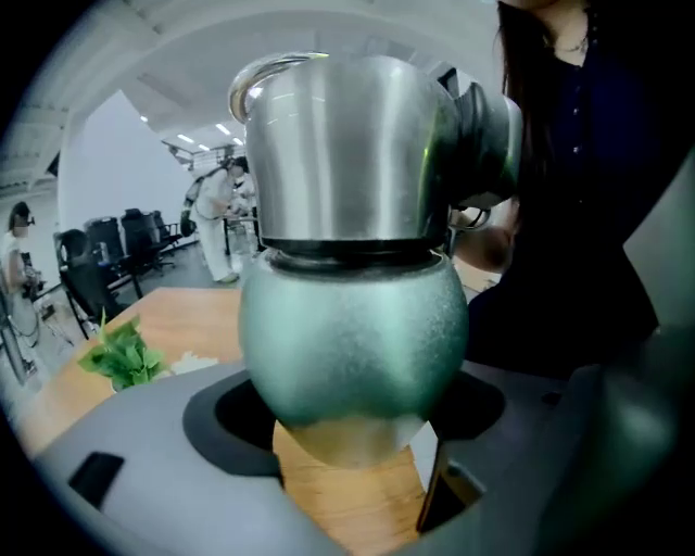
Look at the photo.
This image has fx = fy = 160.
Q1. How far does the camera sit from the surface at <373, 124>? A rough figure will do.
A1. 3 cm

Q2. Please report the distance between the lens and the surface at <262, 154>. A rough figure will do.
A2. 4 cm

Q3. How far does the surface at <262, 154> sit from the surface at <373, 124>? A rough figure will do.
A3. 3 cm

